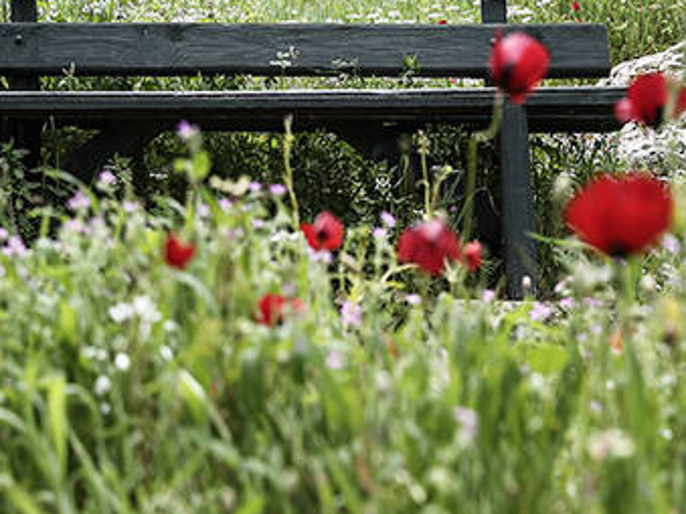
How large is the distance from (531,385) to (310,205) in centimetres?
313

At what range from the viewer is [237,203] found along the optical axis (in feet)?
6.65

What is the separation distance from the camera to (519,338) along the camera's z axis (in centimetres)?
195

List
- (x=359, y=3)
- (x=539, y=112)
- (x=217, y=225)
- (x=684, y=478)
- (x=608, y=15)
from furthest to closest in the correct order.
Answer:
(x=359, y=3) → (x=608, y=15) → (x=539, y=112) → (x=217, y=225) → (x=684, y=478)

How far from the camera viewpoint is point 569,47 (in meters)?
4.44

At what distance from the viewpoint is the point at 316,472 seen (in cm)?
143

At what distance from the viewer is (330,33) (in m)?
4.46

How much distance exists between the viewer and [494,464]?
141cm

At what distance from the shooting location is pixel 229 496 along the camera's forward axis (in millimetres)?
1349

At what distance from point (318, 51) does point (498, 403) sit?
10.3ft

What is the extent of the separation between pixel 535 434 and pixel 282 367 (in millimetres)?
333

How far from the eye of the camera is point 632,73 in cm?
548

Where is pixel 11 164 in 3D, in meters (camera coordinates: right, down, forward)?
(-1.12, -0.31, 4.09)

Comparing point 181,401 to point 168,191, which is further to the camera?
point 168,191

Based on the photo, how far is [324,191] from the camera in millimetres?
4697

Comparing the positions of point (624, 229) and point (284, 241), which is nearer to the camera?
point (624, 229)

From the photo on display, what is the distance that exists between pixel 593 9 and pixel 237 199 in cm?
461

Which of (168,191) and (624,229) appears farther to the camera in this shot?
(168,191)

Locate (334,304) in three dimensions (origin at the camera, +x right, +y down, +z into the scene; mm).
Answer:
(-15, 87, 2230)

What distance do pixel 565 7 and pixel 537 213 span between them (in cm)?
226

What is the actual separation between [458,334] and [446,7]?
579 centimetres

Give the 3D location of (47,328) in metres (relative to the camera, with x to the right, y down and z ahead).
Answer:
(-0.41, 0.10, 1.68)

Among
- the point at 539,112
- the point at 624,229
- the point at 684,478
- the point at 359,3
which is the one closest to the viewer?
the point at 624,229
